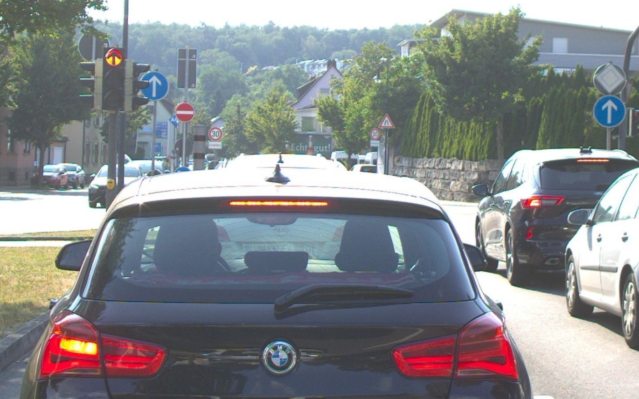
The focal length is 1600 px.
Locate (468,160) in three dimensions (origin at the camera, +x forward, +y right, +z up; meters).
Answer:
(70.38, 6.55, 1.70)

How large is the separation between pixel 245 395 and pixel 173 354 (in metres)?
0.25

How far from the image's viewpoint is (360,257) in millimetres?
6253

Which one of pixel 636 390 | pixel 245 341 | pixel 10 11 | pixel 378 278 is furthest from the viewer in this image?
pixel 10 11

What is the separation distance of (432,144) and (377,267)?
74214 millimetres

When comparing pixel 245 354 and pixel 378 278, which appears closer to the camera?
pixel 245 354

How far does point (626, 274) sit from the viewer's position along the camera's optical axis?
13328 millimetres

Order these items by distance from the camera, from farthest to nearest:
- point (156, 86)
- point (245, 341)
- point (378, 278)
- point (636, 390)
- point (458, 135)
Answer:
point (458, 135)
point (156, 86)
point (636, 390)
point (378, 278)
point (245, 341)

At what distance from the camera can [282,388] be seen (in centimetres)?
476

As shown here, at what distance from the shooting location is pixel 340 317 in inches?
193

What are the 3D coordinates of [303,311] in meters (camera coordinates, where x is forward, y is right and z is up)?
(4.89, -0.05, -0.34)

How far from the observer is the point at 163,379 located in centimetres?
490

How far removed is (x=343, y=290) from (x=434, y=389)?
0.62m

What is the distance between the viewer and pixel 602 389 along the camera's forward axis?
419 inches

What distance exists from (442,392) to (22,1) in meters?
12.8

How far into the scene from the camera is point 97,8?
16730 millimetres

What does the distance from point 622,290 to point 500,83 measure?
4860 cm

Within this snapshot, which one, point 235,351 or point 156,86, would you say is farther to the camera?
point 156,86

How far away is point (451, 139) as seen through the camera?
75.4 meters

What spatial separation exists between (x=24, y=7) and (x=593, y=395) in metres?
8.75

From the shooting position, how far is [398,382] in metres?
4.93

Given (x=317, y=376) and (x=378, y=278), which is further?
(x=378, y=278)

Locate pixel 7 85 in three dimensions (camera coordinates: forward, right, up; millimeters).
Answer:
(76269, -14983, 5449)
